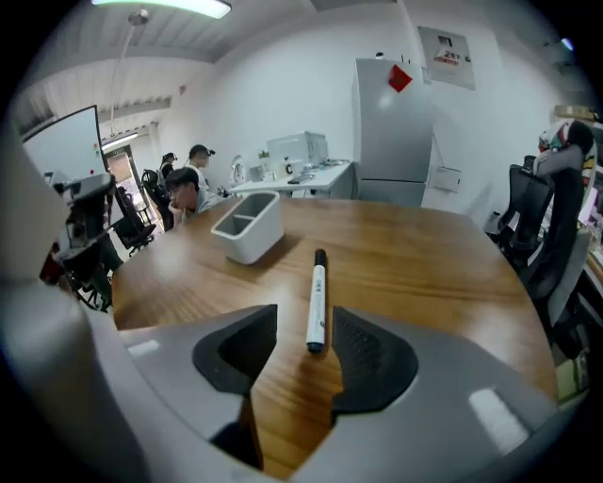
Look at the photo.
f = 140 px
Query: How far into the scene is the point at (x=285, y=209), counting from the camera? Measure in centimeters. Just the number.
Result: 43.2
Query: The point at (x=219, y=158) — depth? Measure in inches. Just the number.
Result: 82.3
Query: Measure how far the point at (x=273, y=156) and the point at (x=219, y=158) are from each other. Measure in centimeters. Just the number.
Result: 193.3
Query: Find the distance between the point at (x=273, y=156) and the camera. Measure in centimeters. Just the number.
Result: 89.8
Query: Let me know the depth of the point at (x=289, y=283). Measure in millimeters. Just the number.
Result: 198
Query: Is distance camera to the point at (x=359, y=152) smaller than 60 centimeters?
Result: Nope.
